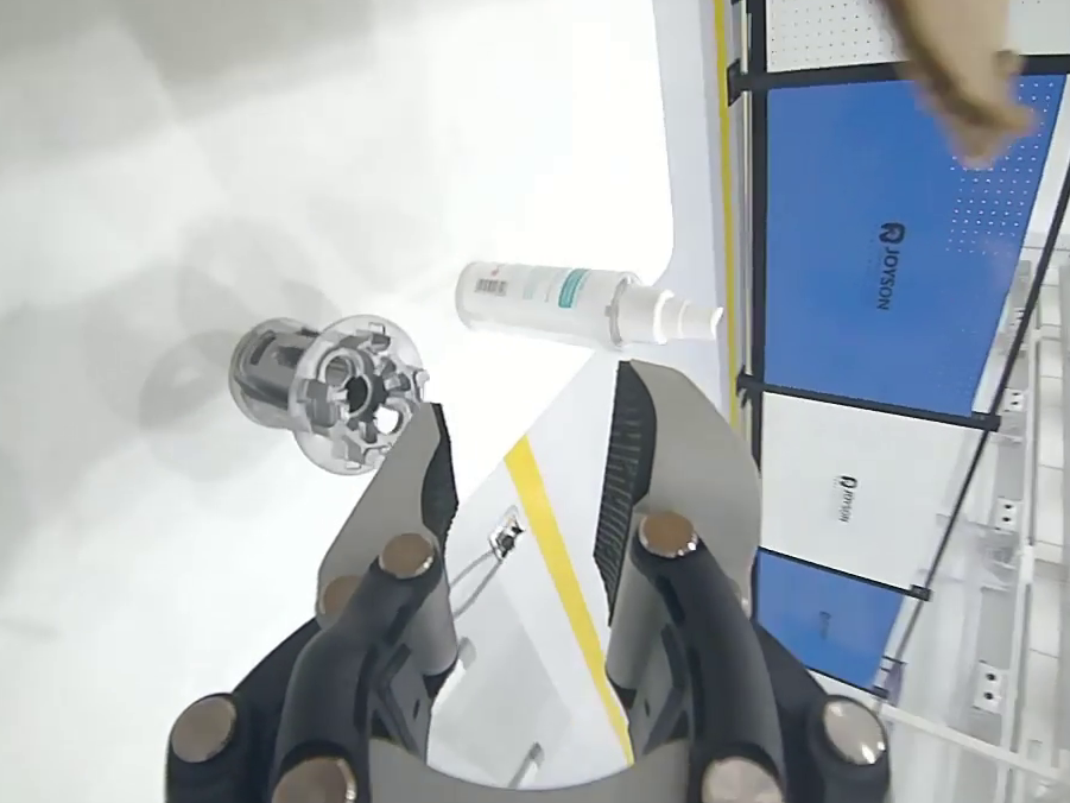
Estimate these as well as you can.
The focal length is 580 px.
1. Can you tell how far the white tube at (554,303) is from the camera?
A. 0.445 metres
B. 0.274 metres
B. 0.274 metres
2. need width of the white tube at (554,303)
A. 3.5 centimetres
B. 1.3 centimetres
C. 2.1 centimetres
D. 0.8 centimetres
A. 3.5 centimetres
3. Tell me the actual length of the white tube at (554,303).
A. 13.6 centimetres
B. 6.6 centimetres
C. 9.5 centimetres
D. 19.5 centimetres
A. 13.6 centimetres
